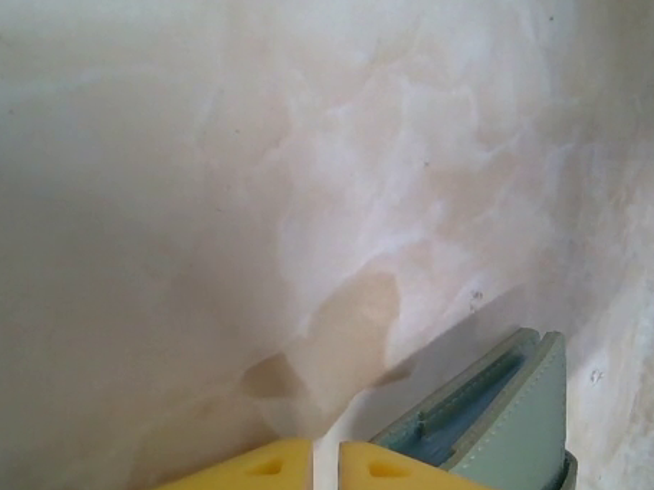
the blue card at (454, 407) depth value:
13 cm.
estimated 3D distance, the blue card at (454, 407) to point (641, 71):
16 cm.
range to point (641, 71):
21 cm.
point (109, 137) range from camera:
7 cm.
point (542, 72) depth value:
15 cm.
camera range to point (519, 86):
14 cm.
camera depth of point (418, 220):
11 cm.
d(point (519, 86), point (418, 220)):
5 cm.
